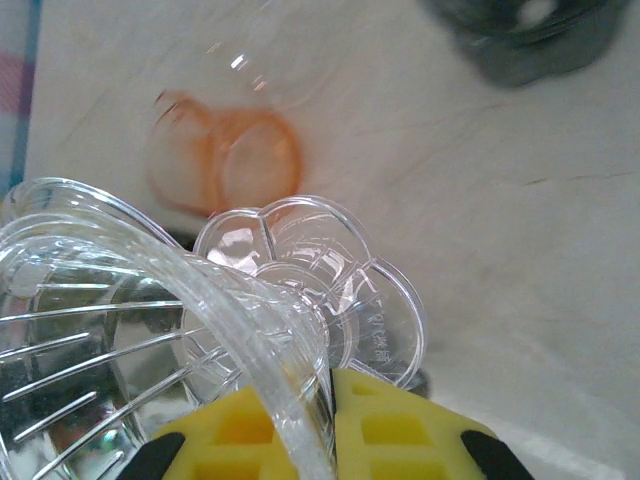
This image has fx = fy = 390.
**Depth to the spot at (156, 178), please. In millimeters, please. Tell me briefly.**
In camera coordinates, the spot at (156, 178) has a depth of 419 mm.

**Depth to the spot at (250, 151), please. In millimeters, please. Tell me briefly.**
In camera coordinates, the spot at (250, 151) has a depth of 351 mm.

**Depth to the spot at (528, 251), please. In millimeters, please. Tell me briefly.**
In camera coordinates, the spot at (528, 251) has a depth of 237 mm.

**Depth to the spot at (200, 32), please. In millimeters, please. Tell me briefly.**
In camera coordinates, the spot at (200, 32) has a depth of 385 mm.

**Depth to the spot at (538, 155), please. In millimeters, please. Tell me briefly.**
In camera coordinates, the spot at (538, 155) has a depth of 235 mm.

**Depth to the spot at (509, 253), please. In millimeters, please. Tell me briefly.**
In camera coordinates, the spot at (509, 253) has a depth of 243 mm.

